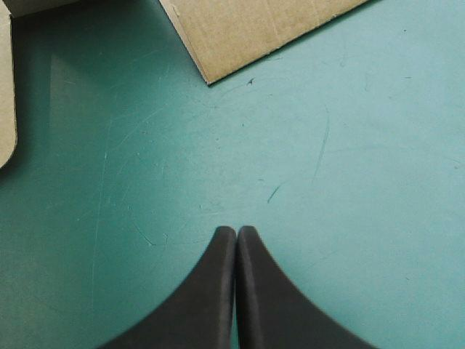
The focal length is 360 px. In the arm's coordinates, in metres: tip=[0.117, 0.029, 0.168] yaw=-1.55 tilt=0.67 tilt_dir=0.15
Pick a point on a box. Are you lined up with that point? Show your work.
Box: at (247, 30)
Going straight down, the gripper lands at: (248, 259)
Error right in the picture ≈ -0.001 m
Error up in the picture ≈ 0.146 m
Picture right, in the arm's axes = (cos(yaw), sin(yaw)) = (cos(-1.55), sin(-1.55)) = (0.021, -1.000)
Picture up, in the arm's axes = (-sin(yaw), cos(yaw)) = (1.000, 0.021)
Move = error right * picture right + error up * picture up = -0.001 * (0.021, -1.000) + 0.146 * (1.000, 0.021) = (0.146, 0.004) m
New position = tip + move = (0.117, 0.029) + (0.146, 0.004) = (0.263, 0.033) m
Length of the move = sqrt(0.146^2 + 0.004^2) = 0.146 m
Lined up (within 0.02 m)? 0.146 >= 0.02, so no
